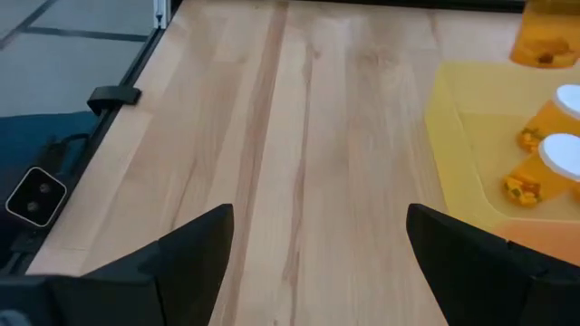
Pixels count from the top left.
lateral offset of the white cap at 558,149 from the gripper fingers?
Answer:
21.6 cm right to line up with the white cap at 558,149.
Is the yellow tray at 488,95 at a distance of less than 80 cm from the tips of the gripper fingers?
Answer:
yes
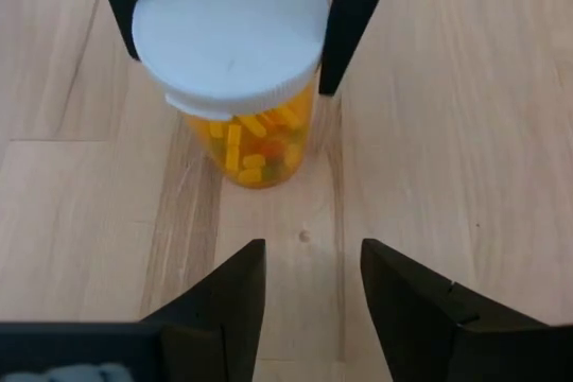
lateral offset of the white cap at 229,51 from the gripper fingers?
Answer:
2.2 cm left to line up with the white cap at 229,51.
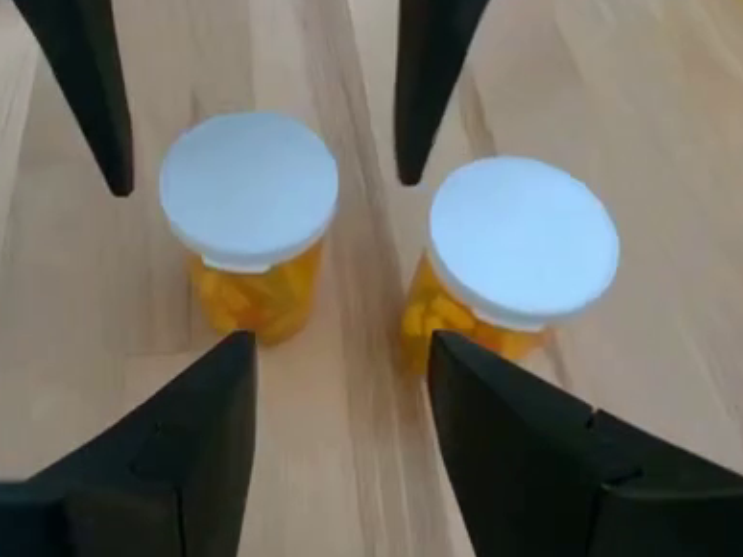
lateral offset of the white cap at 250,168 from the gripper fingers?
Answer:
1.9 cm left to line up with the white cap at 250,168.
